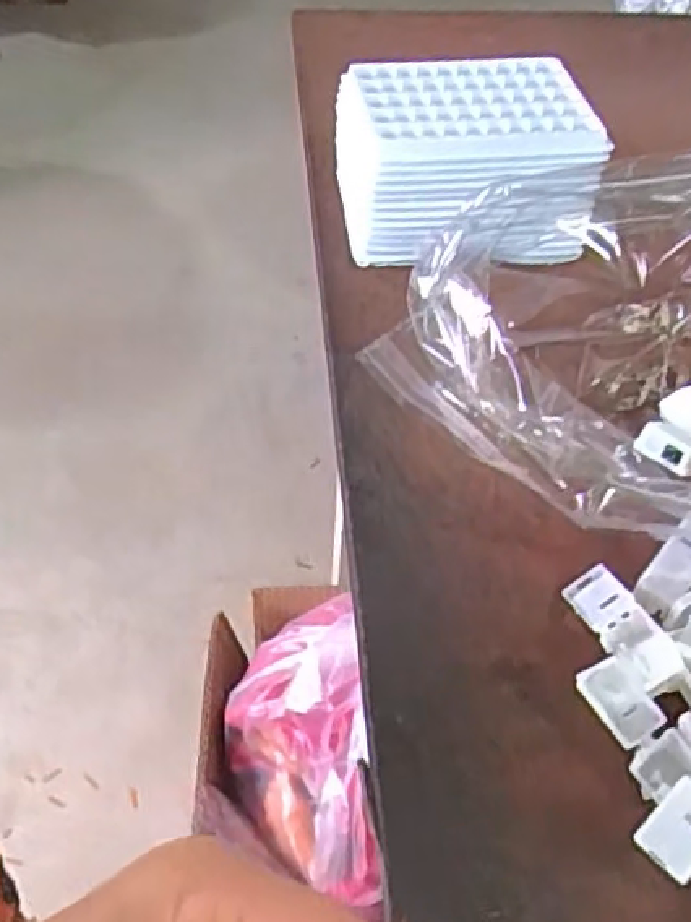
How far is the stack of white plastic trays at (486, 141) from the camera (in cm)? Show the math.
Edge pixels: (335, 151), (612, 151)
True size ≈ 15.3 cm
Size in pixels = 612 - 335 = 277 px
Focal length ≈ 920 px
Depth = focal length · true size / size in pixels = 920 · 15.3 / 277 = 50.8 cm
